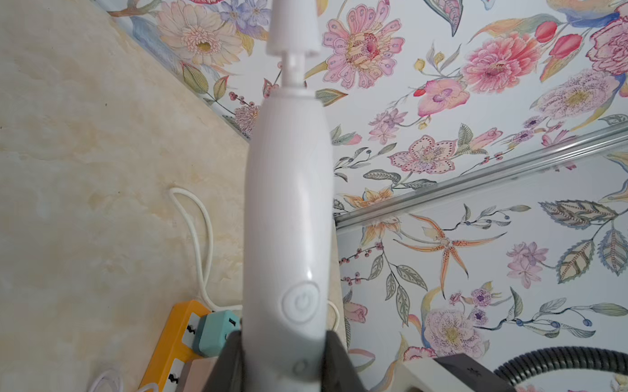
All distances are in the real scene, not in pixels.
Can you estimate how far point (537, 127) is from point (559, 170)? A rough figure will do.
Somewhere around 0.13 metres.
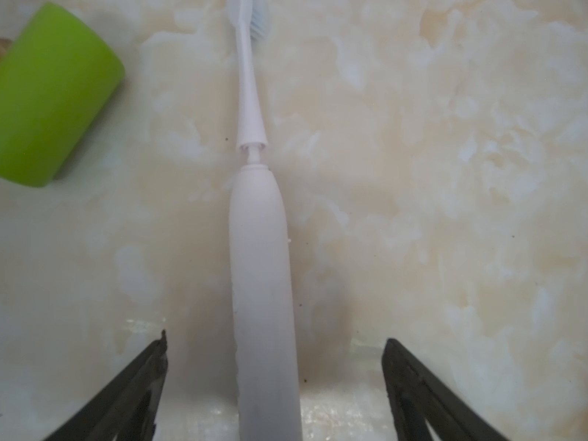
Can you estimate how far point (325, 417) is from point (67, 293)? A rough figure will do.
Somewhere around 0.12 metres.
